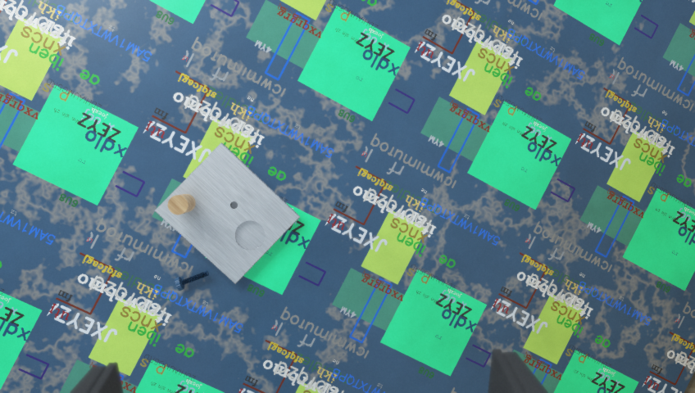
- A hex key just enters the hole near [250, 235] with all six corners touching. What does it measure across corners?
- 2.7 centimeters.
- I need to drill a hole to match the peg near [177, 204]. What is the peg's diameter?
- 1.6 centimeters.
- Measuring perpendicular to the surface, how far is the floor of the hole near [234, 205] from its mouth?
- 0.7 centimeters.
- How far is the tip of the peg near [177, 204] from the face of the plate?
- 3.1 centimeters.
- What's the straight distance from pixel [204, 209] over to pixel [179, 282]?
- 6.9 centimeters.
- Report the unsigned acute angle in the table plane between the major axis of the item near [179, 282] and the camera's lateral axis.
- 20 degrees.
